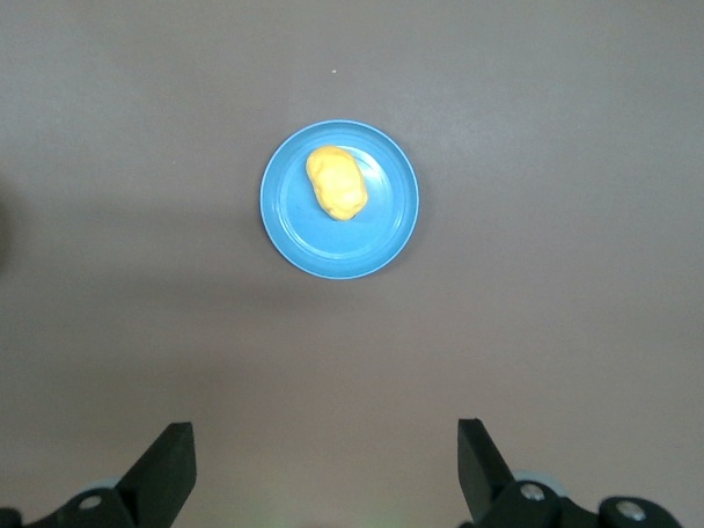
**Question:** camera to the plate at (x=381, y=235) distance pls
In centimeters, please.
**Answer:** about 58 centimeters

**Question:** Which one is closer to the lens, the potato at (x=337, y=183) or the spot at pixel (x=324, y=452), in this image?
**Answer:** the potato at (x=337, y=183)

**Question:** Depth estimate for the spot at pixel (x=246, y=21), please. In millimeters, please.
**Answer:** about 532 millimeters

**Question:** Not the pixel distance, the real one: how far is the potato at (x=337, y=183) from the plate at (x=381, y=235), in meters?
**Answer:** about 0.10 meters

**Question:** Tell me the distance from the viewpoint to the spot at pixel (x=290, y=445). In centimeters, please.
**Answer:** about 66 centimeters

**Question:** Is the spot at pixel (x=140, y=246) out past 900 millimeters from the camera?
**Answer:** no

